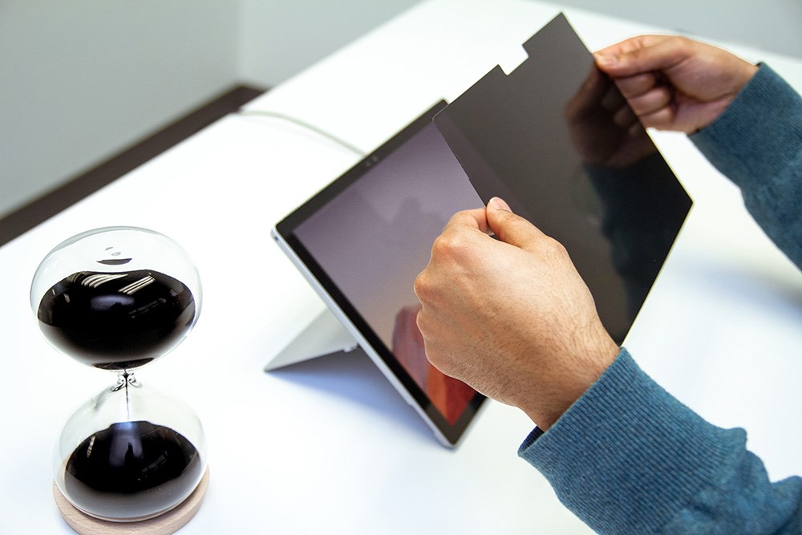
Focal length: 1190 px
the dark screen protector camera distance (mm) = 839
